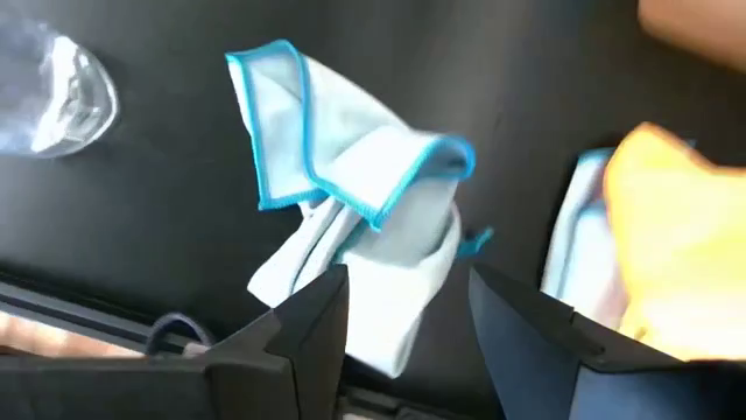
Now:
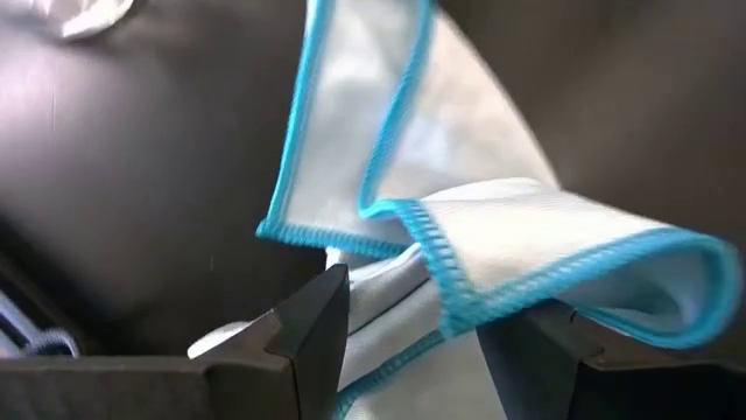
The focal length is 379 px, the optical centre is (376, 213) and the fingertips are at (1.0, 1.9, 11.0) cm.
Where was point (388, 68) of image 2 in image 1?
[291, 96]
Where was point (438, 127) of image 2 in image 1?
[332, 116]
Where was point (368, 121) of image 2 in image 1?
[294, 129]
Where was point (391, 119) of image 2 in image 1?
[305, 123]
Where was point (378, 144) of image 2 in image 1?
[303, 139]
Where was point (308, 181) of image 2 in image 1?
[275, 171]
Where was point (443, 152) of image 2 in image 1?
[338, 129]
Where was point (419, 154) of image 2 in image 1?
[326, 135]
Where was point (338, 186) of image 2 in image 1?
[293, 167]
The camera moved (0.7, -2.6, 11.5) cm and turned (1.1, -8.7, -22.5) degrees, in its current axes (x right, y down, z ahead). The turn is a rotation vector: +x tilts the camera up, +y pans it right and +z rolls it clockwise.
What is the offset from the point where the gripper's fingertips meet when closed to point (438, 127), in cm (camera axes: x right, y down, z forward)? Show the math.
In image 1: (332, 116)
Lens distortion: small, but the shift is too small to rely on once the turn is undone
Depth ≈ 13.7 cm
Right of the camera = (x - centre x) * depth / focal length = (438 - 376) * 13.7 / 379 = 2.2 cm
Down from the camera = (y - centre y) * depth / focal length = (127 - 213) * 13.7 / 379 = -3.1 cm
Offset = (right, down, depth) - fingertips = (2.2, -3.1, 13.7) - (1.0, 1.9, 11.0) = (1.2, -5.0, 2.7) cm
Would closing now pinch that exact spot? no
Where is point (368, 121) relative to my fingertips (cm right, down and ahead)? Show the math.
In image 1: (294, 129)
Lens distortion: small, but the shift is too small to rely on once the turn is undone
Depth ≈ 13.9 cm
Right of the camera = (x - centre x) * depth / focal length = (368 - 376) * 13.9 / 379 = -0.3 cm
Down from the camera = (y - centre y) * depth / focal length = (121 - 213) * 13.9 / 379 = -3.4 cm
Offset = (right, down, depth) - fingertips = (-0.3, -3.4, 13.9) - (1.0, 1.9, 11.0) = (-1.3, -5.3, 2.9) cm
Would closing now pinch that exact spot? no
